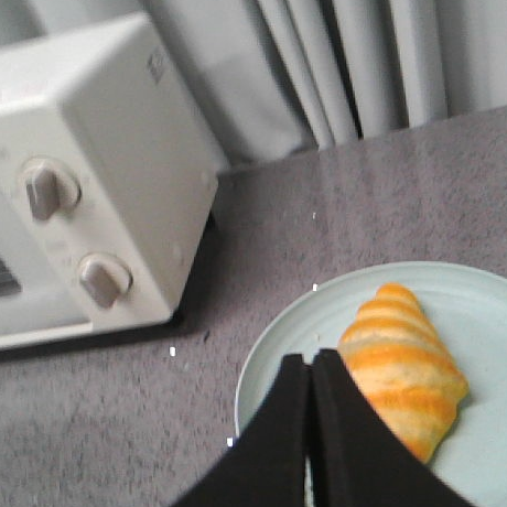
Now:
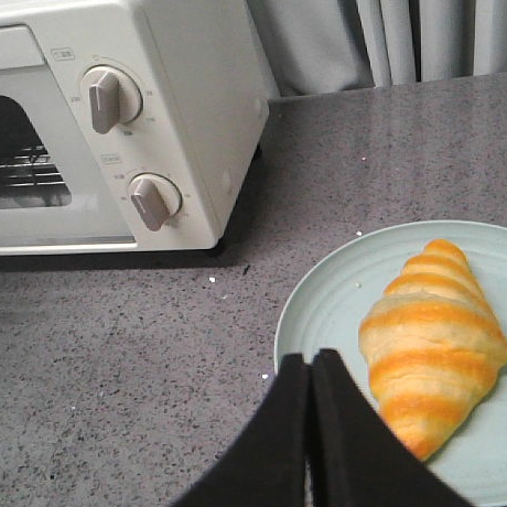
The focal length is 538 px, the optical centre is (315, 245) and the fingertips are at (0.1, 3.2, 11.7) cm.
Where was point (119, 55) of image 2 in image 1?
[51, 149]
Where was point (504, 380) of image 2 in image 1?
[464, 413]
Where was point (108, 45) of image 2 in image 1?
[39, 142]
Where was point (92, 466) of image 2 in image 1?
out of view
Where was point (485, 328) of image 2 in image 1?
[436, 364]
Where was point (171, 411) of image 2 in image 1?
[136, 491]
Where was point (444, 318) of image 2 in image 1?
[395, 359]
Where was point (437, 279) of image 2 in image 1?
[387, 321]
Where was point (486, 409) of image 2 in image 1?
[450, 445]
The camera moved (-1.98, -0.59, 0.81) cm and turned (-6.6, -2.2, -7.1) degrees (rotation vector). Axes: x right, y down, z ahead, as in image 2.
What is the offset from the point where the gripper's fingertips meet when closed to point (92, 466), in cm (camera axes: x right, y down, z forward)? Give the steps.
Match in image 1: out of view, so can't triangulate
Depth by eye ~ 31.2 cm
Right of the camera ~ -12.8 cm
Down from the camera ~ 12.7 cm
Offset = (right, down, depth) - fingertips = (-12.8, 12.7, 31.2) - (0.1, 3.2, 11.7) = (-12.9, 9.5, 19.5) cm
Between the fingers? no
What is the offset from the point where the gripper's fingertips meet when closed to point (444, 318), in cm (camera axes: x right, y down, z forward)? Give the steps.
Match in image 1: (395, 359)
Lens distortion: small
Without the rotation = (395, 359) rotated by (6.6, 2.2, 7.1) degrees = (404, 306)
Parallax in x = 404 - 444 = -40 px
Pixels from centre = 404 - 315 = 89 px
Depth = (focal length * move right - pixels from centre * move ahead) / parallax = (538 * (-1.98) - 89 * 0.81) / (-40) = (-1065.24 - 72.09) / (-40) = -1137.33 / (-40) = 28.4 cm
Right of the camera = (x - centre x) * depth / focal length = (444 - 315) * 28.4 / 538 = 6.8 cm
Down from the camera = (y - centre y) * depth / focal length = (318 - 245) * 28.4 / 538 = 3.9 cm
Offset = (right, down, depth) - fingertips = (6.8, 3.9, 28.4) - (0.1, 3.2, 11.7) = (6.7, 0.7, 16.7) cm
Between the fingers? no
